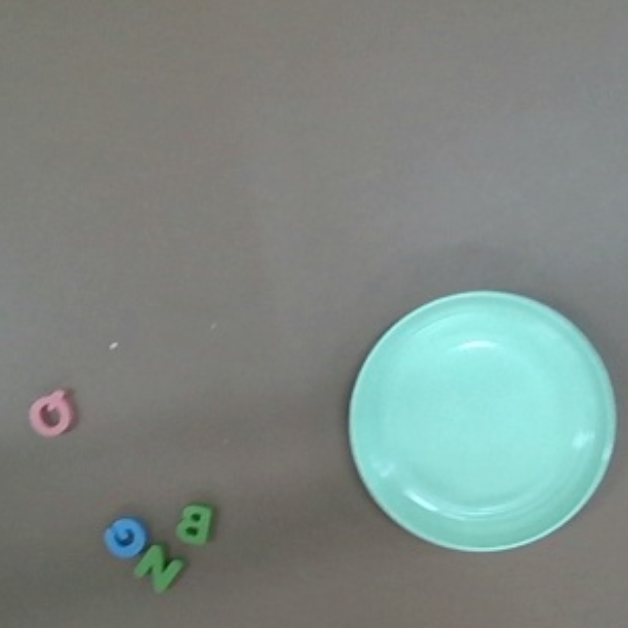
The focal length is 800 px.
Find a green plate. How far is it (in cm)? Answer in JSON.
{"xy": [484, 418], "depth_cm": 62.1}
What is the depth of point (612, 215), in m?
0.605
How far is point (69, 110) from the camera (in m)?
0.618
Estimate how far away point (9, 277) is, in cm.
63.3
